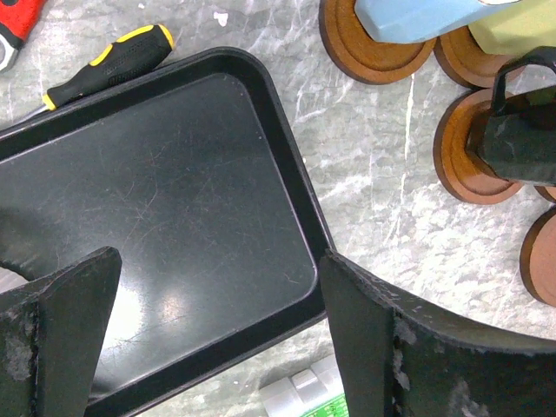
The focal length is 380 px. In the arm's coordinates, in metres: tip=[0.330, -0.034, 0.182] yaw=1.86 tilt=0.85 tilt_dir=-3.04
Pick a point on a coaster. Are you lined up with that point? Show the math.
Coaster: pixel (379, 62)
Going straight down, the gripper lands at: (184, 219)
Gap right in the image ≈ 0.165 m
Gap up in the image ≈ 0.137 m
Image right, in the arm's axes = (cos(yaw), sin(yaw)) = (cos(1.86), sin(1.86)) = (-0.285, 0.958)
Image up, in the arm's axes = (-sin(yaw), cos(yaw)) = (-0.958, -0.285)
Move = gap right · image right + gap up · image up = 0.165 · (-0.285, 0.958) + 0.137 · (-0.958, -0.285) = (-0.178, 0.119) m
Target = tip + move = (0.330, -0.034) + (-0.178, 0.119) = (0.152, 0.085) m
Length of the move = √((-0.178)² + 0.119²) = 0.214 m
Lined up (within 0.02 m)? 0.214 ≥ 0.02, so no
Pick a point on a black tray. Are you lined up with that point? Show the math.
Black tray: pixel (156, 173)
Going straight down, the gripper lands at: (184, 219)
Gap right in the image ≈ -0.022 m
Gap up in the image ≈ 0.037 m
Image right, in the arm's axes = (cos(yaw), sin(yaw)) = (cos(1.86), sin(1.86)) = (-0.285, 0.958)
Image up, in the arm's axes = (-sin(yaw), cos(yaw)) = (-0.958, -0.285)
Move = gap right · image right + gap up · image up = -0.022 · (-0.285, 0.958) + 0.037 · (-0.958, -0.285) = (-0.029, -0.032) m
Target = tip + move = (0.330, -0.034) + (-0.029, -0.032) = (0.301, -0.066) m
Length of the move = √((-0.029)² + (-0.032)²) = 0.043 m
Lined up (within 0.02 m)? 0.043 ≥ 0.02, so no
